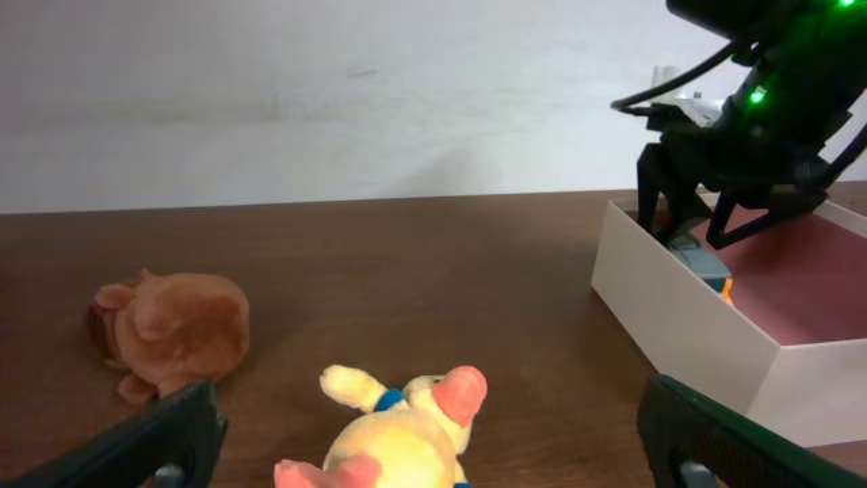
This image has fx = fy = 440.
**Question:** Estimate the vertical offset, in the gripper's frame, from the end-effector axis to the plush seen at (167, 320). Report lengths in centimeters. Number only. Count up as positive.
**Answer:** -9.8

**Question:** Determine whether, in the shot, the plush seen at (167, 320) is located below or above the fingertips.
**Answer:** above

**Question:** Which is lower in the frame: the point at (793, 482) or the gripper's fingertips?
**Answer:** the point at (793, 482)

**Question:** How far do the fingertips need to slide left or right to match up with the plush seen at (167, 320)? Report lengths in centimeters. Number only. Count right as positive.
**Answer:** -17.5

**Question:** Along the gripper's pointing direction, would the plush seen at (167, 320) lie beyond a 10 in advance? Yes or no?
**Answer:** no

